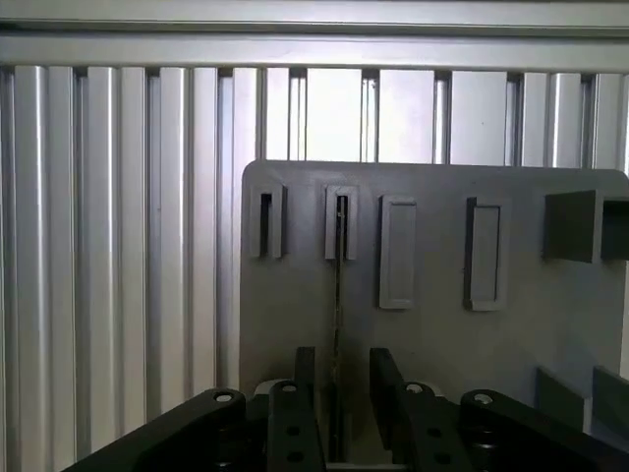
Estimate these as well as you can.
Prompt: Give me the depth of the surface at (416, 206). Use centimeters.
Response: Roughly 20.4cm

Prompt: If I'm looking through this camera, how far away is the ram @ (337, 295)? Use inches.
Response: Roughly 8.1in

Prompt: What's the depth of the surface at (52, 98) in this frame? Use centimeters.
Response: Roughly 21.2cm

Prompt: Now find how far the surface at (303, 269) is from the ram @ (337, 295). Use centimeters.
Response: Roughly 2.3cm

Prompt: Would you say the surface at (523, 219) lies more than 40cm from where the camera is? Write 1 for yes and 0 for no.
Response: 0

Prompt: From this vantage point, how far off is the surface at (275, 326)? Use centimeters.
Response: Roughly 20.7cm

